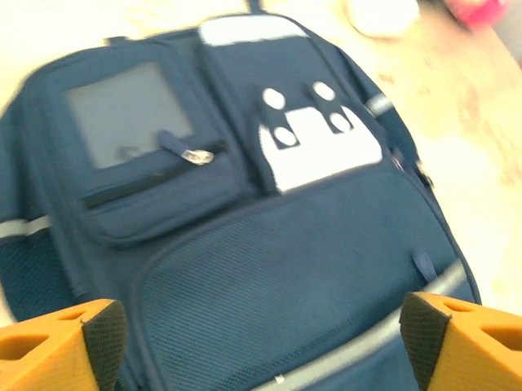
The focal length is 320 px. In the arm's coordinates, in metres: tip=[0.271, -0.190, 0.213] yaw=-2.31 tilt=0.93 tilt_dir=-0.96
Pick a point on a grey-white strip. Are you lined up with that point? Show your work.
Grey-white strip: at (369, 342)
Where the gripper would land if it went straight down: (210, 330)
Offset right in the picture ≈ 0.105 m
Offset up in the picture ≈ -0.007 m
Picture right, in the arm's axes = (cos(yaw), sin(yaw)) = (cos(-2.31), sin(-2.31)) = (-0.674, -0.739)
Picture up, in the arm's axes = (-sin(yaw), cos(yaw)) = (0.739, -0.674)
Move = offset right * picture right + offset up * picture up = 0.105 * (-0.674, -0.739) + (-0.007) * (0.739, -0.674) = (-0.076, -0.073) m
Goal = tip + move = (0.271, -0.190) + (-0.076, -0.073) = (0.195, -0.263) m
Length of the move = sqrt((-0.076)^2 + (-0.073)^2) = 0.105 m
Lined up (within 0.02 m)? 0.105 >= 0.02, so no
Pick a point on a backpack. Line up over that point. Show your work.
Backpack: at (216, 177)
Where the gripper would land if it went straight down: (210, 330)
Offset right in the picture ≈ -0.003 m
Offset up in the picture ≈ 0.106 m
Picture right, in the arm's axes = (cos(yaw), sin(yaw)) = (cos(-2.31), sin(-2.31)) = (-0.674, -0.739)
Picture up, in the arm's axes = (-sin(yaw), cos(yaw)) = (0.739, -0.674)
Move = offset right * picture right + offset up * picture up = -0.003 * (-0.674, -0.739) + 0.106 * (0.739, -0.674) = (0.080, -0.069) m
Goal = tip + move = (0.271, -0.190) + (0.080, -0.069) = (0.351, -0.259) m
Length of the move = sqrt(0.080^2 + (-0.069)^2) = 0.106 m
Lined up before moving (within 0.02 m)? 0.106 >= 0.02, so no
